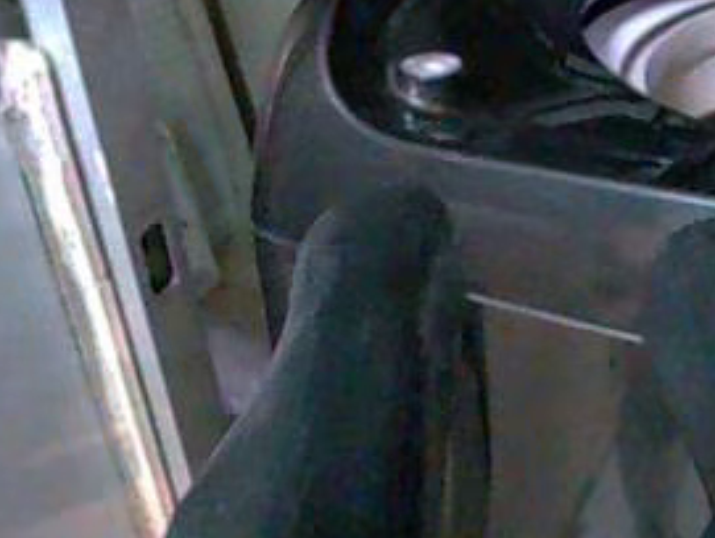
What's the distance from my viewpoint to the spot at (594, 196), in centimeters?
Answer:
32.8 cm
Based on this photo, what's the distance between the spot at (159, 460) and the spot at (711, 449), in centimeters?
Answer:
39.9 cm
I want to know how far the spot at (167, 470) is from the camera. Answer in centimeters.
Answer:
48.0 cm
Judge whether the spot at (711, 449) lies more than 3.3 cm away from the camera. Return a boolean.
Answer:
true
